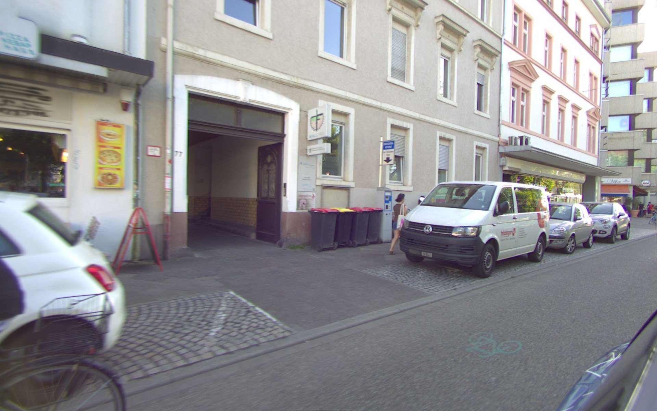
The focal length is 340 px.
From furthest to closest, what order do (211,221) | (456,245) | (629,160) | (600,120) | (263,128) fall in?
(629,160)
(600,120)
(211,221)
(263,128)
(456,245)

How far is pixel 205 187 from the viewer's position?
51.0 ft

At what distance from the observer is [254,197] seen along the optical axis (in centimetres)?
1077

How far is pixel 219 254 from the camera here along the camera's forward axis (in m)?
7.52

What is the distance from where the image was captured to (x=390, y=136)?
11291 mm

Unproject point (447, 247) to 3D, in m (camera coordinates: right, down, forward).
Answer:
(2.41, 0.86, 6.62)

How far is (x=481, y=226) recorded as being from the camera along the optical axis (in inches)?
262

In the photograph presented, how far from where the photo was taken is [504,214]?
7.12 m

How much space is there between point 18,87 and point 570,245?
1360cm

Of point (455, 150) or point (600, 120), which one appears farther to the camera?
point (600, 120)

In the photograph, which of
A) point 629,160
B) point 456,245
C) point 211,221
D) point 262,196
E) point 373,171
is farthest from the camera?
point 629,160

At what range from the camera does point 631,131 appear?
3837 centimetres

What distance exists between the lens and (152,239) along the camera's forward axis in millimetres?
6214

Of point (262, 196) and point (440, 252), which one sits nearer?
point (440, 252)

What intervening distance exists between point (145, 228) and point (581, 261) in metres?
10.4

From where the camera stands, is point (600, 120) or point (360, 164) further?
point (600, 120)

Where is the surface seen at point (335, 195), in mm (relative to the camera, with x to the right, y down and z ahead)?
(339, -182, 10017)

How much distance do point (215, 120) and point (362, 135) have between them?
4564mm

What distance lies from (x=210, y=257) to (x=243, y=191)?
13.9ft

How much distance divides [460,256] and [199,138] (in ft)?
37.3

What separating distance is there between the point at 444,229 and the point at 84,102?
7215 millimetres

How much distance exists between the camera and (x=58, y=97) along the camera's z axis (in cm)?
594

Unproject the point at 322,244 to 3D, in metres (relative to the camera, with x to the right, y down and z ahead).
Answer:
(-0.04, 1.05, 8.62)
